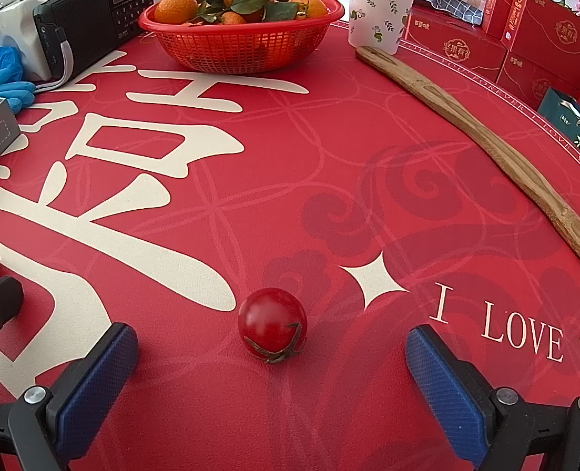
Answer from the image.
The camera is separated from the surface at <142, 407> by 9.6 cm.
The surface at <262, 212> appears at a camera distance of 15.1 cm.
Measured from the camera, the surface at <408, 177> is 17.1 cm away.
